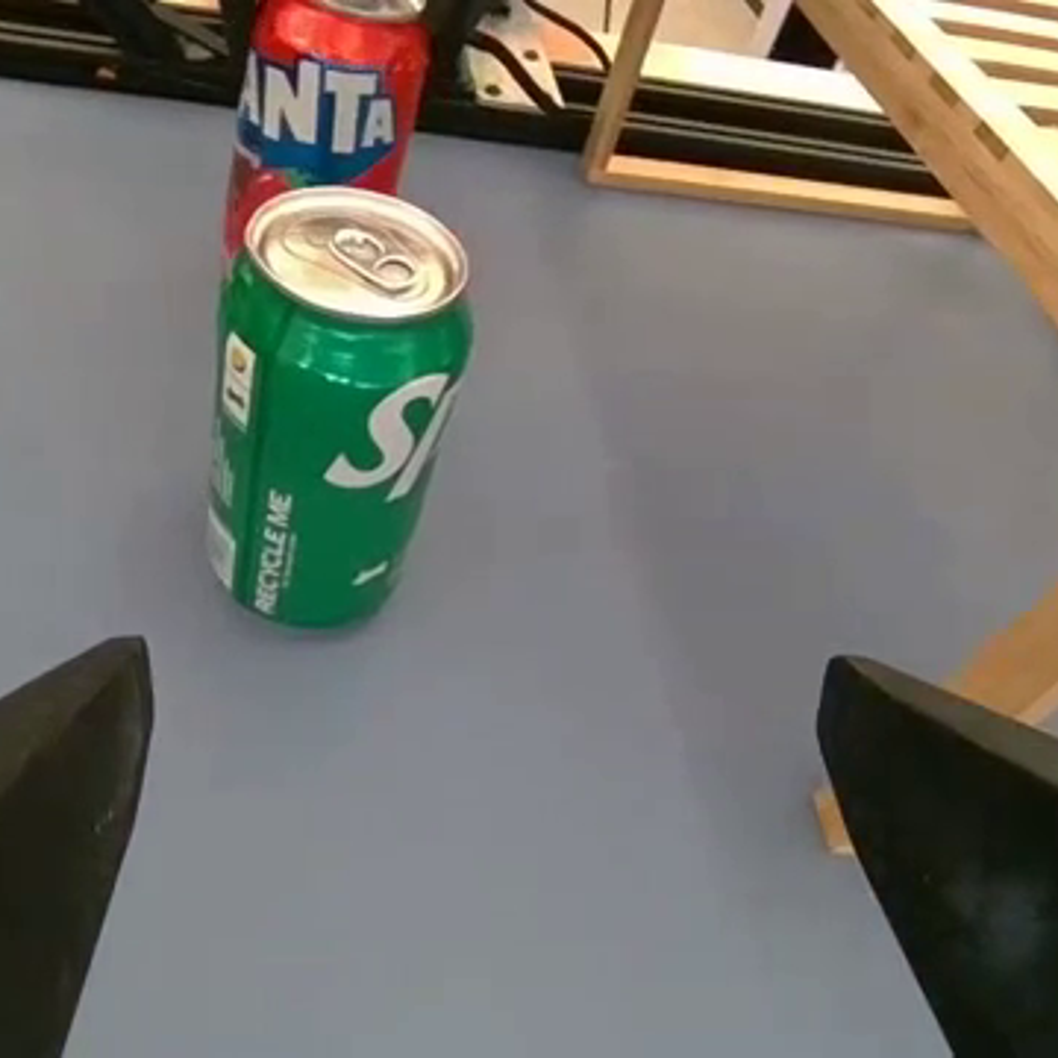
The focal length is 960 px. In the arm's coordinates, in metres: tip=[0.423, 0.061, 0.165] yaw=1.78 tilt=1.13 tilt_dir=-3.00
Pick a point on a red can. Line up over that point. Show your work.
Red can: pixel (342, 48)
Going straight down, the gripper lands: below the picture
Error right in the picture ≈ -0.029 m
Error up in the picture ≈ 0.249 m
Picture right, in the arm's axes = (cos(yaw), sin(yaw)) = (cos(1.78), sin(1.78)) = (-0.208, 0.978)
Picture up, in the arm's axes = (-sin(yaw), cos(yaw)) = (-0.978, -0.208)
Move = error right × picture right + error up × picture up = -0.029 × (-0.208, 0.978) + 0.249 × (-0.978, -0.208) = (-0.237, -0.080) m
Goal = tip + move = (0.423, 0.061) + (-0.237, -0.080) = (0.186, -0.019) m
Distance to move = √((-0.237)² + (-0.080)²) = 0.250 m
Lined up before the move (within 0.02 m)? 0.250 ≥ 0.02, so no
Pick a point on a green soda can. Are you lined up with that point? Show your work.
Green soda can: pixel (348, 327)
Going straight down, the gripper lands: below the picture
Error right in the picture ≈ -0.020 m
Error up in the picture ≈ 0.125 m
Picture right, in the arm's axes = (cos(yaw), sin(yaw)) = (cos(1.78), sin(1.78)) = (-0.208, 0.978)
Picture up, in the arm's axes = (-sin(yaw), cos(yaw)) = (-0.978, -0.208)
Move = error right × picture right + error up × picture up = -0.020 × (-0.208, 0.978) + 0.125 × (-0.978, -0.208) = (-0.118, -0.046) m
Goal = tip + move = (0.423, 0.061) + (-0.118, -0.046) = (0.305, 0.015) m
Distance to move = √((-0.118)² + (-0.046)²) = 0.127 m
Lined up (within 0.02 m)? 0.127 ≥ 0.02, so no
